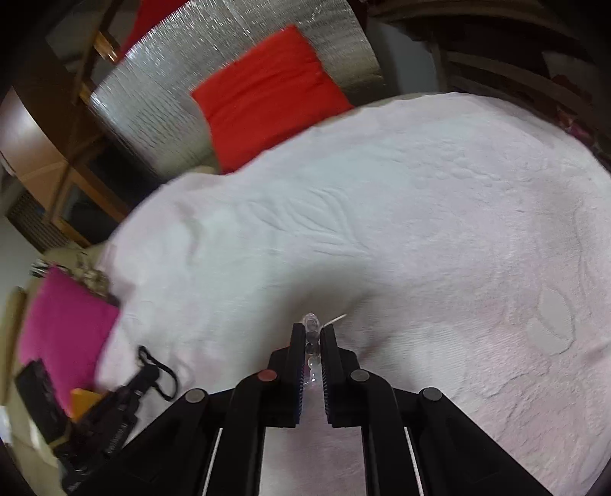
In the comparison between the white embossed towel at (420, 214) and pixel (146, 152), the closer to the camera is the white embossed towel at (420, 214).
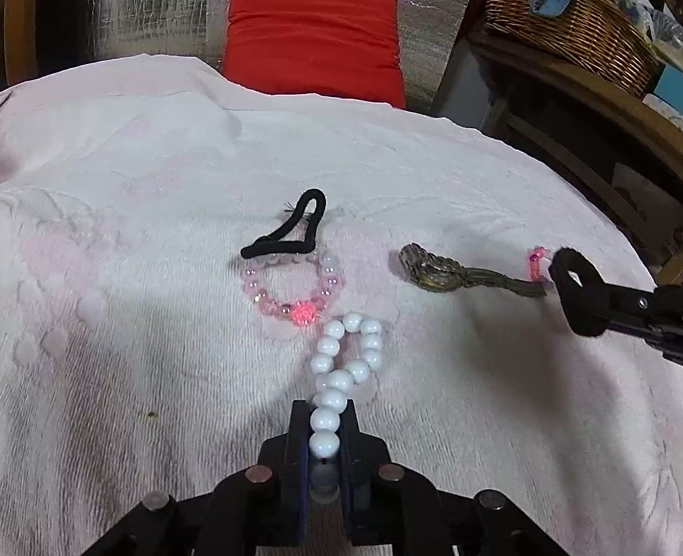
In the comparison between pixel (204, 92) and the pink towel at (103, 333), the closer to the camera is the pink towel at (103, 333).
